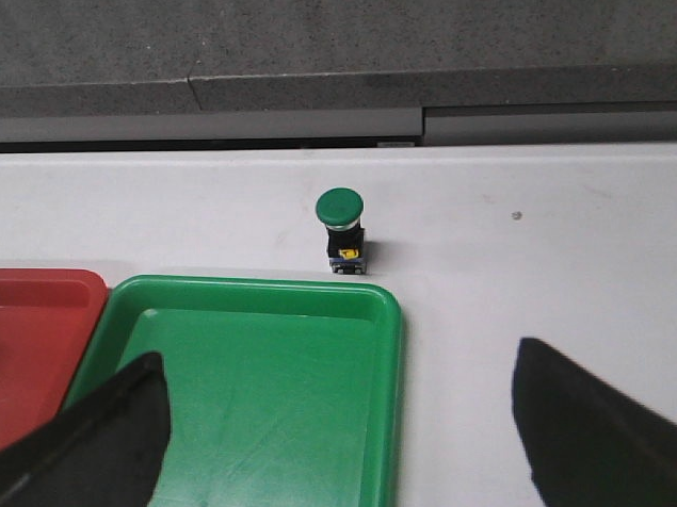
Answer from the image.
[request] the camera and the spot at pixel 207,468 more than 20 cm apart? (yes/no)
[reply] Yes.
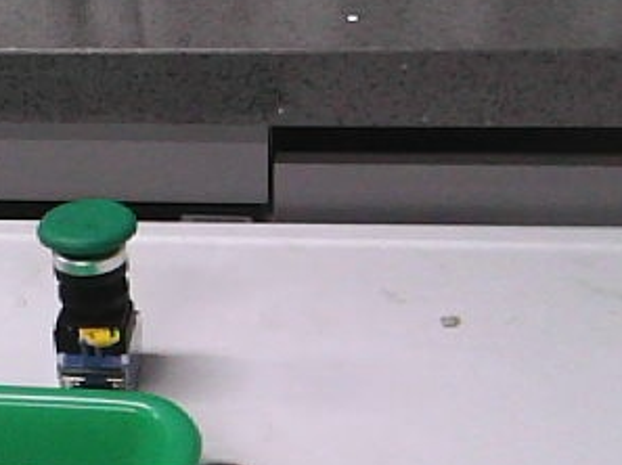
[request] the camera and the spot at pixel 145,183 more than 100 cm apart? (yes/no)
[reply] No.
